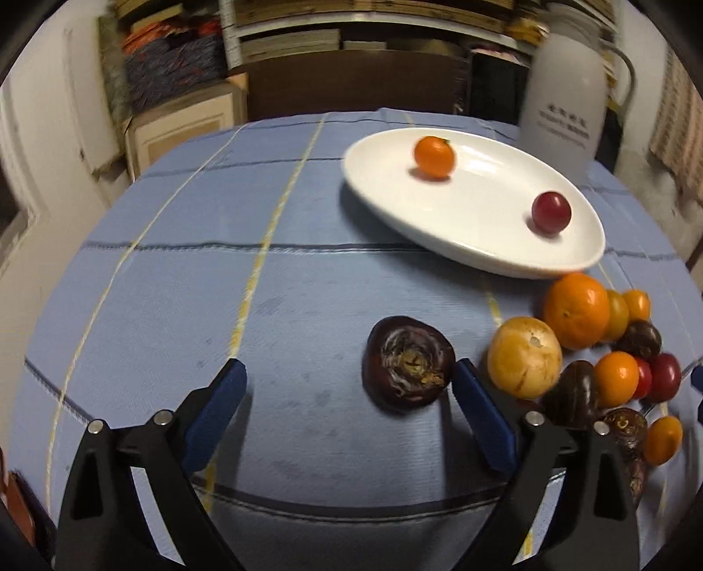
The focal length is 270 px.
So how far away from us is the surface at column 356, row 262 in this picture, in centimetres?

18.3

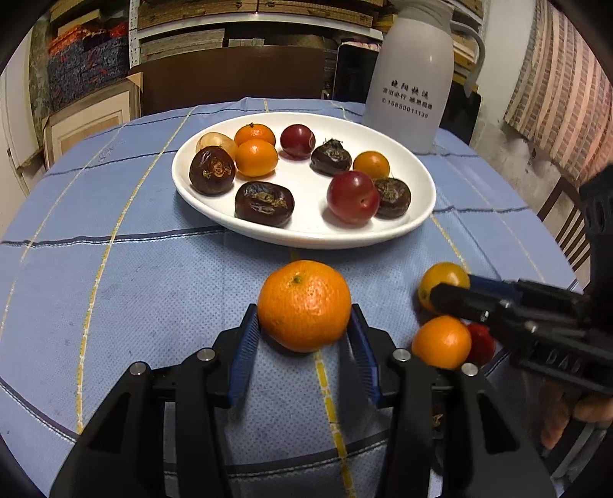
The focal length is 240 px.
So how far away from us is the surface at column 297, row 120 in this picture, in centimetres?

29.4

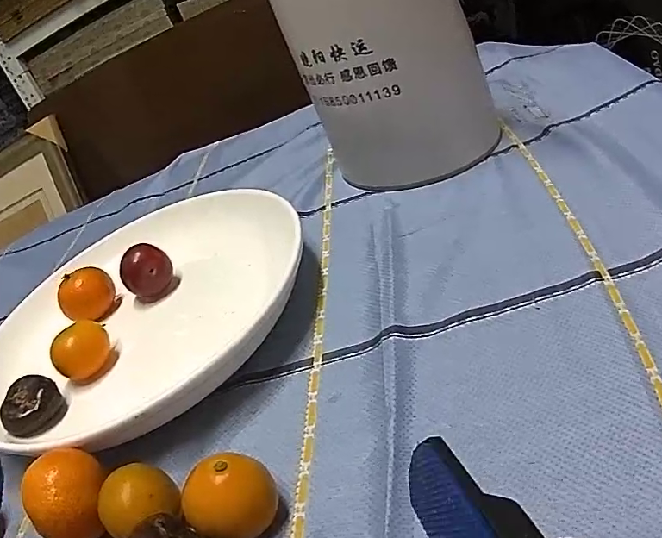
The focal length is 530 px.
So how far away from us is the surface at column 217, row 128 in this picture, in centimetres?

116.5

